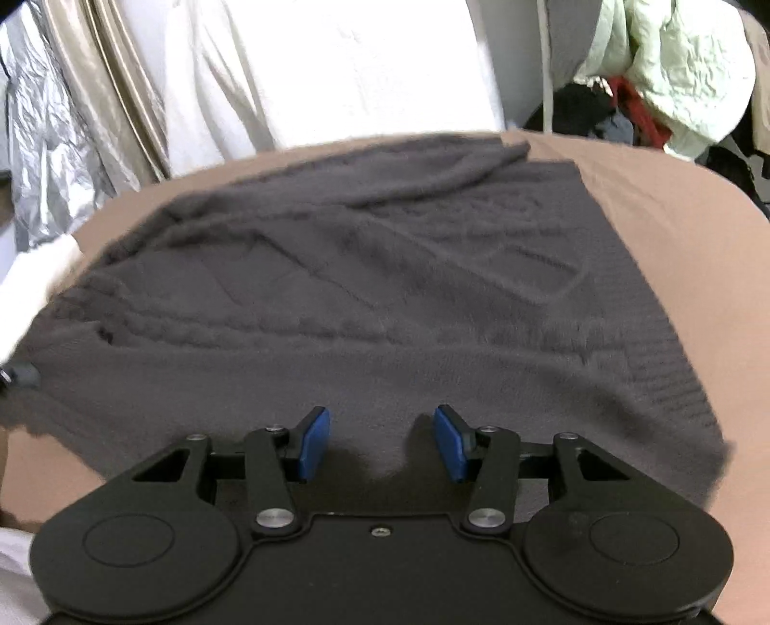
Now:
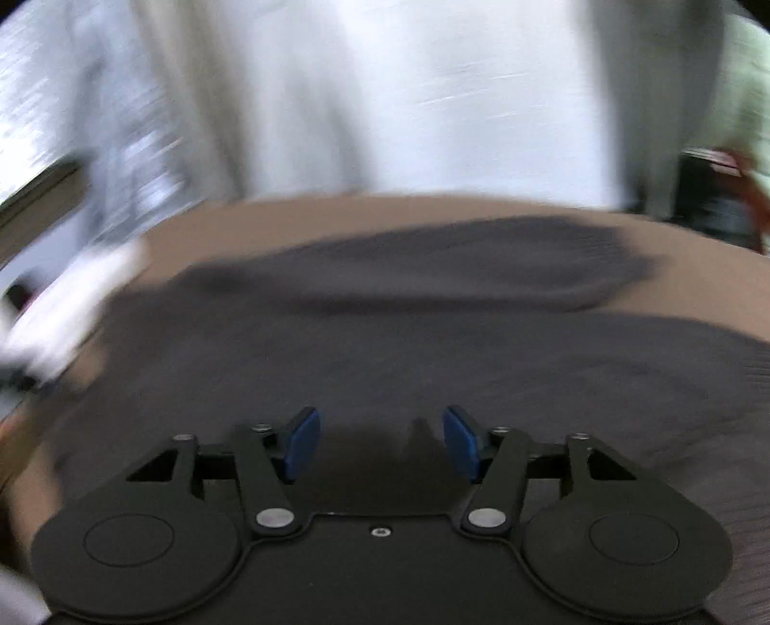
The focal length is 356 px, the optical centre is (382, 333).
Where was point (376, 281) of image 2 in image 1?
[301, 190]
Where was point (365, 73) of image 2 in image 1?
[270, 49]
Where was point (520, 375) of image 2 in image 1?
[427, 223]
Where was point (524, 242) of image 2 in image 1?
[419, 150]
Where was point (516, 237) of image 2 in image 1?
[412, 148]
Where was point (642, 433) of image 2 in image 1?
[537, 245]
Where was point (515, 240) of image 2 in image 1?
[411, 150]
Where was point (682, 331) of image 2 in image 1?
[561, 188]
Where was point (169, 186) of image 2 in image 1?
[89, 185]
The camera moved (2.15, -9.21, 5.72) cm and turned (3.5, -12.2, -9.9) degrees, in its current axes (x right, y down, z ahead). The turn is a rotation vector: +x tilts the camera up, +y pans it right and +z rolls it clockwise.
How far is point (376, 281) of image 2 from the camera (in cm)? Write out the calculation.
In image 1: (301, 190)
Lens distortion: too large to triangulate
Depth by eye ≈ 31.6 cm
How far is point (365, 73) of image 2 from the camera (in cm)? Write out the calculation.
In image 1: (270, 49)
Lens distortion: too large to triangulate
Depth by eye ≈ 58.1 cm
